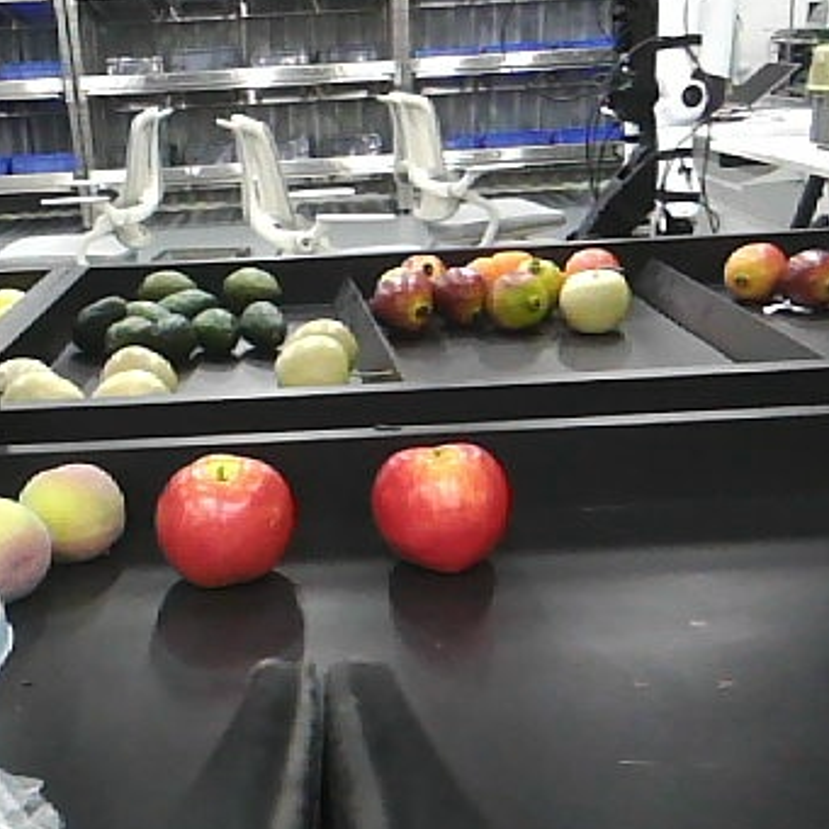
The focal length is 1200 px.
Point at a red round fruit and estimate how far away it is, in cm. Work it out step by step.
Position in the image: (438, 499)
Edges: (373, 508), (509, 508)
Apparent span = 509 - 373 = 136 px
True span ≈ 9.5 cm
Distance = focal length * true span / apparent span = 1200 * 9.5 / 136 = 83.8 cm
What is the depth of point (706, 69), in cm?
231.0
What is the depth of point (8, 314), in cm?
143.0
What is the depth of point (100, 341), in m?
1.47
